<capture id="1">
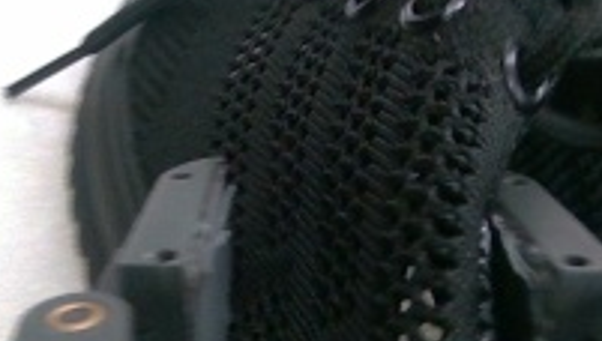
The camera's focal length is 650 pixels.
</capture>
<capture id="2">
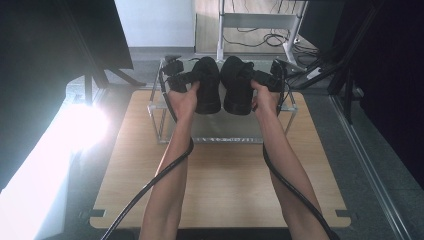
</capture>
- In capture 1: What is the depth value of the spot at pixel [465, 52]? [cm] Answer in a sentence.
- It's about 11.5 cm away.
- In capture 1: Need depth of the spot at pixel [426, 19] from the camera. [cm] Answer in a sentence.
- It's roughly 12.1 cm from the lens.
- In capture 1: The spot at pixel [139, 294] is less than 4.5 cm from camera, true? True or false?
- False
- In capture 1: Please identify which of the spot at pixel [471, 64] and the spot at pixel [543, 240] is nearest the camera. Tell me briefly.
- Looks like the spot at pixel [543, 240].
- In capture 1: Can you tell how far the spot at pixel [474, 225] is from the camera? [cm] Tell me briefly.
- Around 9.8 cm.
